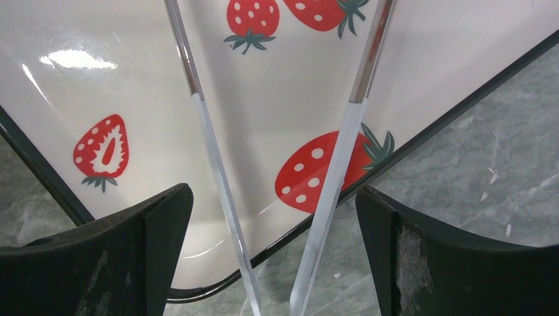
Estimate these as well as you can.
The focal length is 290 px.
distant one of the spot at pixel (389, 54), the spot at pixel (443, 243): the spot at pixel (389, 54)
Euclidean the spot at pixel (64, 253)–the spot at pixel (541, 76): 28.1 cm
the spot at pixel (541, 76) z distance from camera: 20.1 cm
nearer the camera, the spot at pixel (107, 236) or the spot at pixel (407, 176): the spot at pixel (107, 236)
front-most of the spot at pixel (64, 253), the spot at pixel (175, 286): the spot at pixel (64, 253)
